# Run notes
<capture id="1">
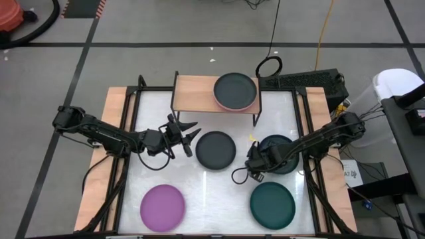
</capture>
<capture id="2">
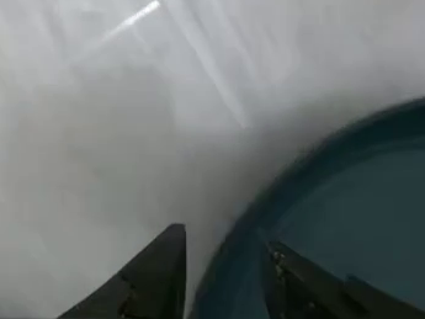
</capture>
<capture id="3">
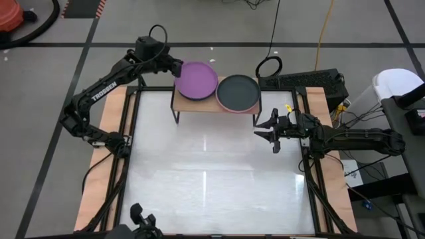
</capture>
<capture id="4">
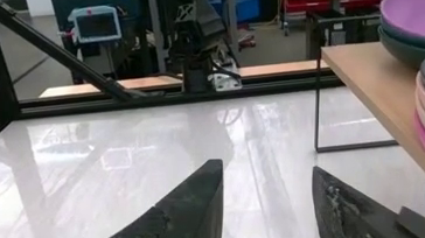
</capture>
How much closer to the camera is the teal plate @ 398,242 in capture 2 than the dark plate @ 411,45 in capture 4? 6.0 inches
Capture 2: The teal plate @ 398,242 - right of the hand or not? yes
